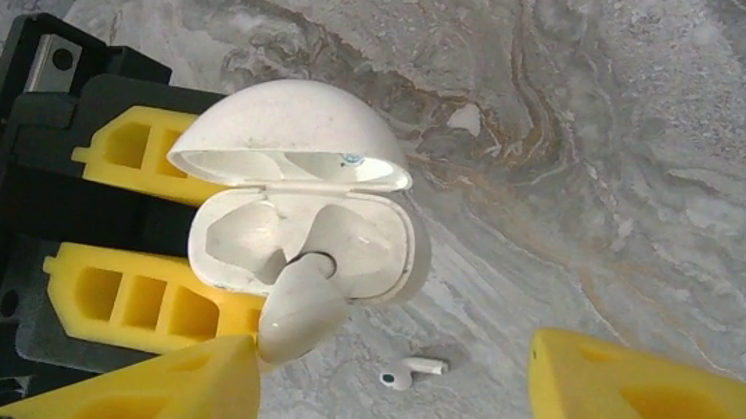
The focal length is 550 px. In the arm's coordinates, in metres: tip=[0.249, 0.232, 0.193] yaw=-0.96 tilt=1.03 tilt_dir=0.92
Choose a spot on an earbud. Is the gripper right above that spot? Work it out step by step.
Earbud: at (395, 375)
Where the gripper would land: (579, 407)
Gap right in the picture ≈ -0.083 m
Gap up in the picture ≈ 0.016 m
Picture right, in the arm's axes = (cos(yaw), sin(yaw)) = (cos(-0.96), sin(-0.96)) = (0.574, -0.819)
Picture up, in the arm's axes = (-sin(yaw), cos(yaw)) = (0.819, 0.574)
Move = gap right · picture right + gap up · picture up = -0.083 · (0.574, -0.819) + 0.016 · (0.819, 0.574) = (-0.035, 0.077) m
Goal = tip + move = (0.249, 0.232) + (-0.035, 0.077) = (0.214, 0.309) m
Distance to move = √((-0.035)² + 0.077²) = 0.085 m
Lined up (within 0.02 m)? 0.085 ≥ 0.02, so no
